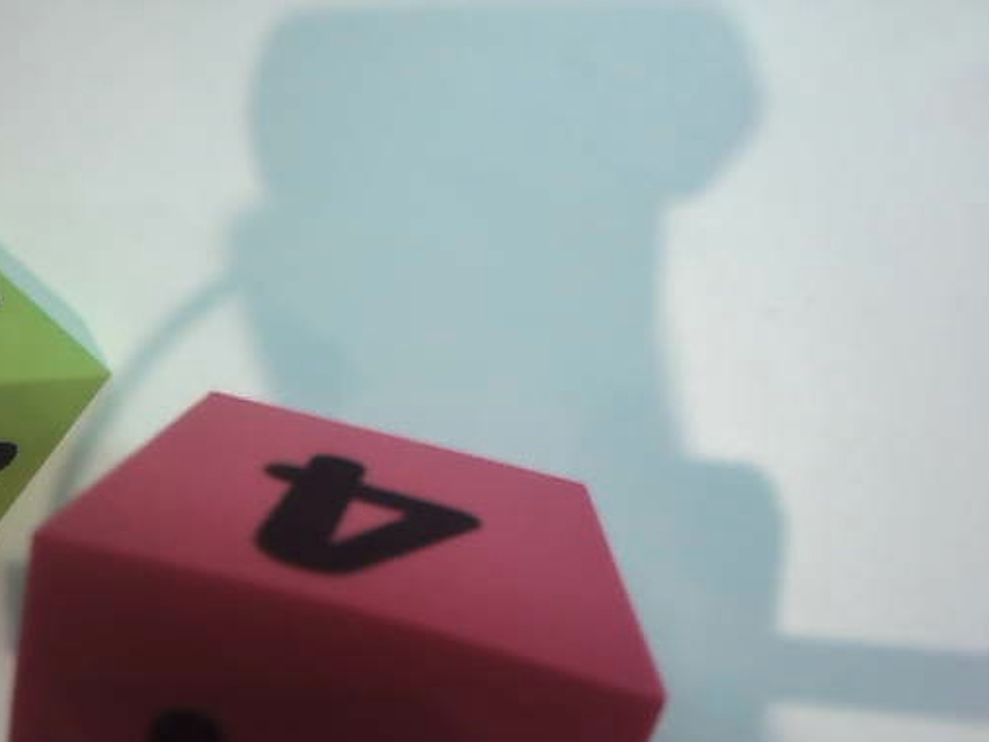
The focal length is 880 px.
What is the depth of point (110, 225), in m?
0.165
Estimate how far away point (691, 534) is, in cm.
15.2
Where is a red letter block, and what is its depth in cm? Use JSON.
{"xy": [340, 694], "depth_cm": 6.8}
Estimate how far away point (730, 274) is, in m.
0.145
